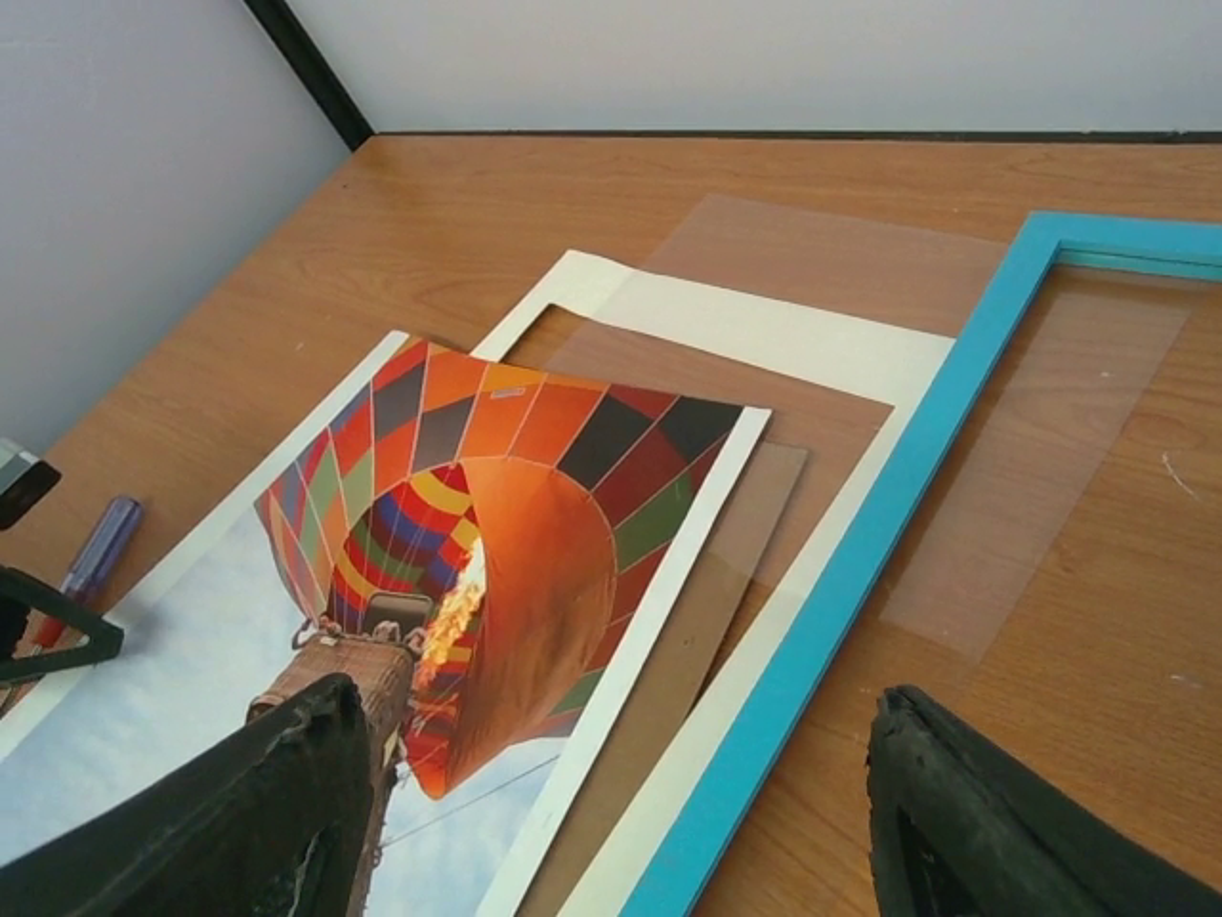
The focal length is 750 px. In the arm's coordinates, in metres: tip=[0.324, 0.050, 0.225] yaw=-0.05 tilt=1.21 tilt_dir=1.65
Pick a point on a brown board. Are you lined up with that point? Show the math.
Brown board: pixel (699, 642)
Where the gripper would land if it went straight down: below the picture
Error right in the picture ≈ -0.041 m
Error up in the picture ≈ 0.115 m
Picture right, in the arm's axes = (cos(yaw), sin(yaw)) = (cos(-0.05), sin(-0.05)) = (0.999, -0.050)
Picture up, in the arm's axes = (-sin(yaw), cos(yaw)) = (0.050, 0.999)
Move = error right · picture right + error up · picture up = -0.041 · (0.999, -0.050) + 0.115 · (0.050, 0.999) = (-0.035, 0.117) m
Target = tip + move = (0.324, 0.050) + (-0.035, 0.117) = (0.289, 0.167) m
Length of the move = √((-0.035)² + 0.117²) = 0.122 m
Lined up (within 0.02 m)? 0.122 ≥ 0.02, so no
